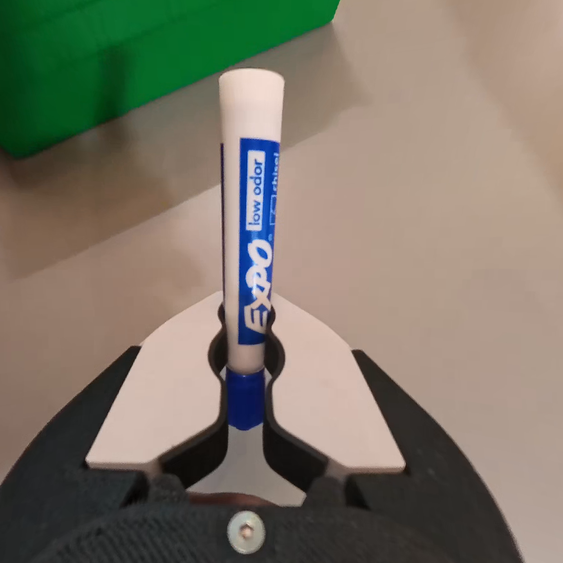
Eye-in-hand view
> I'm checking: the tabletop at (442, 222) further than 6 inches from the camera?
yes
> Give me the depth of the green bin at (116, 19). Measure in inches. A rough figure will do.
7
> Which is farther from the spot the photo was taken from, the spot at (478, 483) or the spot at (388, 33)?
spot at (388, 33)
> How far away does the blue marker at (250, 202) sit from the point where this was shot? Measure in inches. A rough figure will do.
4
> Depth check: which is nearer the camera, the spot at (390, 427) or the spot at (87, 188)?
spot at (390, 427)
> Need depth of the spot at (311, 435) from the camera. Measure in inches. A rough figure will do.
3
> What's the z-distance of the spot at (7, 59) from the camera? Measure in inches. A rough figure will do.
6
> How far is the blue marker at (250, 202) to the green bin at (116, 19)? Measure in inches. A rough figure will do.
6
